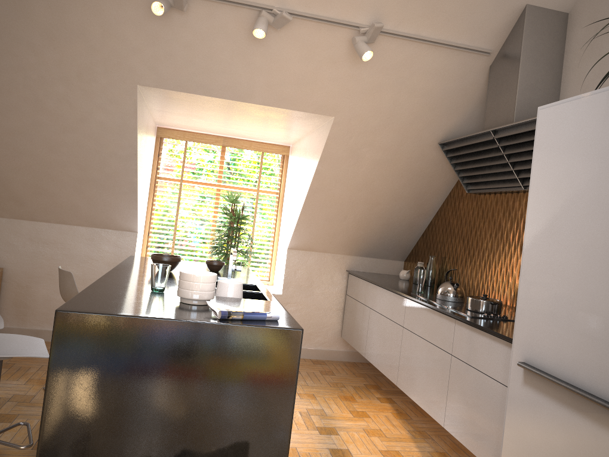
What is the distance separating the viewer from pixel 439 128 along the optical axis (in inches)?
163

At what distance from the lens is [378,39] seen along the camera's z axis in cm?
349

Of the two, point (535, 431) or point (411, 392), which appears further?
point (411, 392)

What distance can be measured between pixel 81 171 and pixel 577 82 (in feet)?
12.2

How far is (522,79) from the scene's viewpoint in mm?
3330

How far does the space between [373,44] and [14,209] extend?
11.3 ft

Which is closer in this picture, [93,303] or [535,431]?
[535,431]

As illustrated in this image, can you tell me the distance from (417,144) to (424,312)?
1.40 metres

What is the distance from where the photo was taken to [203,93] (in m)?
3.78

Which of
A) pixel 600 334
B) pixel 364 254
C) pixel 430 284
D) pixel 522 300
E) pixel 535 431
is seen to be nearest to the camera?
pixel 600 334

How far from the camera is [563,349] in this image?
6.61 feet

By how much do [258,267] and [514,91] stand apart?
11.4 ft

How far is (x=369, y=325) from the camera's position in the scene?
467cm

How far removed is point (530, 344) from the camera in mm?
2210

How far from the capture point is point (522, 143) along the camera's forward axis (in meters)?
3.55

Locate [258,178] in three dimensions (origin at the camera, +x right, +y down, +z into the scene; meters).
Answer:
(-0.52, -0.56, 5.92)

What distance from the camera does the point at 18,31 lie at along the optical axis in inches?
132

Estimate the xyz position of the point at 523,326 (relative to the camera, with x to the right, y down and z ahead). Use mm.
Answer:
(930, 415, 2268)

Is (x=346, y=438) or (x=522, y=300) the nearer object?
(x=522, y=300)

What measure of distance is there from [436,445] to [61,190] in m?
3.58

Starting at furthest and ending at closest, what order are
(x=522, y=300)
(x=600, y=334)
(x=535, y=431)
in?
1. (x=522, y=300)
2. (x=535, y=431)
3. (x=600, y=334)

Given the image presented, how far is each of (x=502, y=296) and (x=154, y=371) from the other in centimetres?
259

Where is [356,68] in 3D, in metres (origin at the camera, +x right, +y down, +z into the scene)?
(0.36, -1.12, 3.66)
